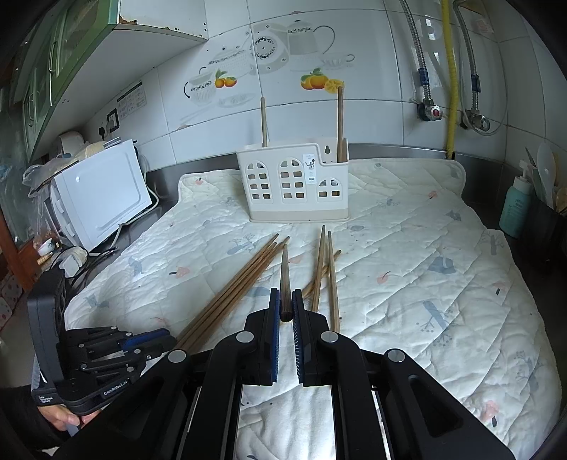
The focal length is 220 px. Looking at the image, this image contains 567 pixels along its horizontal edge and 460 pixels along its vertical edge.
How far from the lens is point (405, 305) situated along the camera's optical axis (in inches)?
8.13

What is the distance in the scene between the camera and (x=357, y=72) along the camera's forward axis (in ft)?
1.16

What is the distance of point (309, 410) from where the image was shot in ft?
0.45

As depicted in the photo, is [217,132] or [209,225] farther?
[217,132]

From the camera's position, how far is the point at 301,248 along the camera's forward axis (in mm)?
330

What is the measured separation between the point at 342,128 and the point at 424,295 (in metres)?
0.25

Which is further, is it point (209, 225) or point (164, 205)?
point (164, 205)

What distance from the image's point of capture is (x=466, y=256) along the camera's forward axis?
239 mm

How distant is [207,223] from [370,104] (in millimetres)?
452

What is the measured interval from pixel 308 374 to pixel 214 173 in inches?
22.92

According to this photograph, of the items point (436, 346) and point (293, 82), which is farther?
point (293, 82)

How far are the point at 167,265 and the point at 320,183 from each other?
295 mm

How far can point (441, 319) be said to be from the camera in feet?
0.58

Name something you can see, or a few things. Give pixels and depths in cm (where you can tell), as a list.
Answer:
- yellow hose (452, 76)
- teal soap bottle (515, 208)
- mat (425, 266): 24.8 cm
- white microwave (104, 199): 45.9 cm
- looser group (326, 268): 28.0 cm
- cream utensil holder (294, 184): 36.0 cm

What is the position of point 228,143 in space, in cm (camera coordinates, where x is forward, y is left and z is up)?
(54.0, 14.7, 26.6)

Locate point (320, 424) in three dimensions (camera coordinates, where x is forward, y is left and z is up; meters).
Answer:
(0.123, -0.029, -0.143)

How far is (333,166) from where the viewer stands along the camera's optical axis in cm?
33.2

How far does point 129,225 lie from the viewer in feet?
1.86
